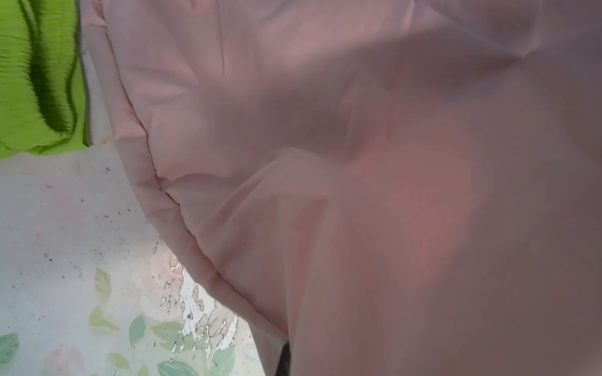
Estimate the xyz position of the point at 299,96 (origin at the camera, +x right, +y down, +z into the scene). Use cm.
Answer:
(-0.2, -6.2, 18.8)

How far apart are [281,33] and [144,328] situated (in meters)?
0.274

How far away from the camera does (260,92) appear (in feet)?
0.646

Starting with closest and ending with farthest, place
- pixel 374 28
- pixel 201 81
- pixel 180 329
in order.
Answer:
1. pixel 374 28
2. pixel 201 81
3. pixel 180 329

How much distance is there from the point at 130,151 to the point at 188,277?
4.65 inches

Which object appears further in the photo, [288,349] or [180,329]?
[180,329]

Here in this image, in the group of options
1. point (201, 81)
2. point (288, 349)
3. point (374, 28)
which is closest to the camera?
point (288, 349)

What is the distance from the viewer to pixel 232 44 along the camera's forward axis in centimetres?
20.5

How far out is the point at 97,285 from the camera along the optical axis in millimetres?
233

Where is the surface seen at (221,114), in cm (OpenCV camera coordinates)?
(-6.4, -5.4, 20.2)

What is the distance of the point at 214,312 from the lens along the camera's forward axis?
23.3cm

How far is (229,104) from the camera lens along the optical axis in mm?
203

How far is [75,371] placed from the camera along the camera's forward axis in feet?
0.736

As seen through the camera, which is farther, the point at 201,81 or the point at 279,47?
the point at 201,81

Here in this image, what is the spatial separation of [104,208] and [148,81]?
0.126 metres

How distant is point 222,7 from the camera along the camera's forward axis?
0.207 meters

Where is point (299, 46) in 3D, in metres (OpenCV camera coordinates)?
(-0.002, -0.094, 0.186)

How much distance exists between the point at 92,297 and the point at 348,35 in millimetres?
314

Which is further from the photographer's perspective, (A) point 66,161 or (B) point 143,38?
(A) point 66,161

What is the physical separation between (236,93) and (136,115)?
91mm

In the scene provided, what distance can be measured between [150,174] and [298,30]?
6.18 inches

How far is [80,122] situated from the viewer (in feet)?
0.784

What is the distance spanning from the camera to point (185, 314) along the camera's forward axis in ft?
0.762
